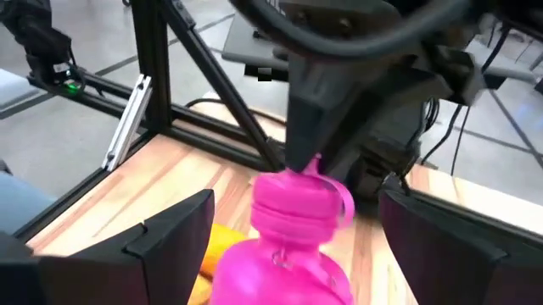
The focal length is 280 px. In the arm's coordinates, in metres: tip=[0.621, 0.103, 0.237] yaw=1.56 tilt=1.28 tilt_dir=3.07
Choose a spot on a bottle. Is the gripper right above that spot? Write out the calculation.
Bottle: at (276, 271)
Going straight down, the gripper lands at: (287, 231)
Gap right in the picture ≈ -0.003 m
Gap up in the picture ≈ -0.012 m
Picture right, in the arm's axes = (cos(yaw), sin(yaw)) = (cos(1.56), sin(1.56)) = (0.011, 1.000)
Picture up, in the arm's axes = (-sin(yaw), cos(yaw)) = (-1.000, 0.011)
Move = gap right × picture right + gap up × picture up = -0.003 × (0.011, 1.000) + (-0.012) × (-1.000, 0.011) = (0.012, -0.003) m
New position = tip + move = (0.621, 0.103) + (0.012, -0.003) = (0.633, 0.100) m
Distance to move = √(0.012² + (-0.003)²) = 0.012 m
Lined up (within 0.02 m)? 0.012 < 0.02, so yes
